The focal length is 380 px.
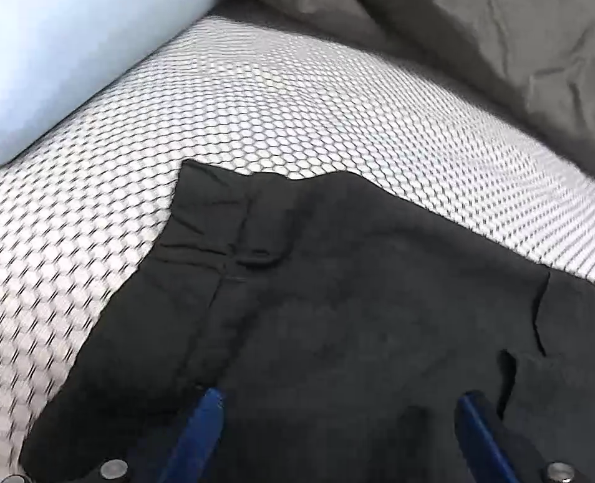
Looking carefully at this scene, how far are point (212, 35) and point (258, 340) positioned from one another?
352mm

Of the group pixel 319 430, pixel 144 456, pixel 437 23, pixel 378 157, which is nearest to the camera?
pixel 144 456

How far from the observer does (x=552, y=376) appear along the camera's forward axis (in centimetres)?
16.0

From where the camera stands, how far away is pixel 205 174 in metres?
0.204

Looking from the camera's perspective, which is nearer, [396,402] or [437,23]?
[396,402]

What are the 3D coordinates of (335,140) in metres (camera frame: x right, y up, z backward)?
(0.027, 0.074, -0.271)

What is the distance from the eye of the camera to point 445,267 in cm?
18.6

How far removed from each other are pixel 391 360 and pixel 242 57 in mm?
314

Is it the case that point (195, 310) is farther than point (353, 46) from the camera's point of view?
No

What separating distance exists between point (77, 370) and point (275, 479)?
9.0 centimetres

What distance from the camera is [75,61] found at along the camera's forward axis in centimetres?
22.9

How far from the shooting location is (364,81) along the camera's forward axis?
35.4cm

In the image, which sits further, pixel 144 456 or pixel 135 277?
pixel 135 277

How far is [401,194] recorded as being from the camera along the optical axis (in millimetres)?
247

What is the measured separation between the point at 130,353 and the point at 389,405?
0.109 metres

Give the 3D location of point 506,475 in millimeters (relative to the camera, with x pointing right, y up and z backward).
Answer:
(45, -50, -62)

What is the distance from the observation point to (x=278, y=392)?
0.458ft

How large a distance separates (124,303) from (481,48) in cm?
44.8

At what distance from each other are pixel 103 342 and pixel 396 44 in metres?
0.455

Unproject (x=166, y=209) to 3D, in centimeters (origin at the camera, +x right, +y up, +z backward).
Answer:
(-7.1, 1.9, -19.9)

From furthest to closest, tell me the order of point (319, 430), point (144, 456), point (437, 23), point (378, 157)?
point (437, 23), point (378, 157), point (319, 430), point (144, 456)

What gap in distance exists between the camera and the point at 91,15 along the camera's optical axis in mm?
233

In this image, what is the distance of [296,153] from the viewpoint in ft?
0.824
